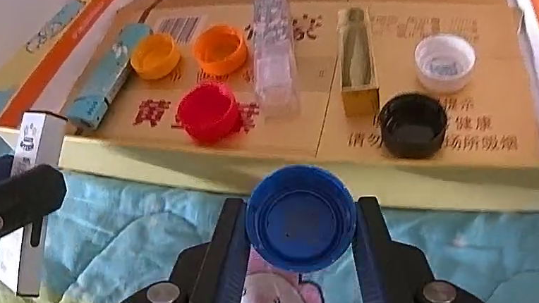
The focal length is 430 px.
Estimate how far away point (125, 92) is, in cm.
25.2
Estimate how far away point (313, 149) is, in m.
0.20
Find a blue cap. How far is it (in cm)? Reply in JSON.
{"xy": [300, 219], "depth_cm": 12.0}
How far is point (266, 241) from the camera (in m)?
0.12
